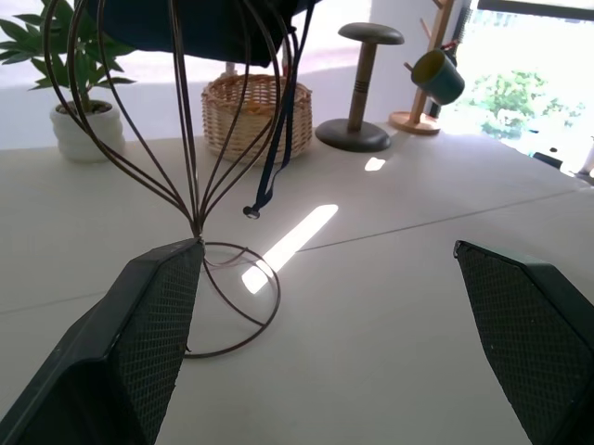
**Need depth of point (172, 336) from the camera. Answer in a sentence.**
Point (172, 336) has a depth from the camera of 0.078 metres.

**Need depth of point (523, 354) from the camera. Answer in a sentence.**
Point (523, 354) has a depth from the camera of 0.072 metres.

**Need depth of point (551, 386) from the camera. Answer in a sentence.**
Point (551, 386) has a depth from the camera of 0.064 metres.

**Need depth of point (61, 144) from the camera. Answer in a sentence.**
Point (61, 144) has a depth from the camera of 0.593 metres.

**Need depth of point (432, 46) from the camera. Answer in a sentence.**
Point (432, 46) has a depth from the camera of 0.782 metres.

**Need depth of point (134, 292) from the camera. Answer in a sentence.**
Point (134, 292) has a depth from the camera of 0.068 metres.

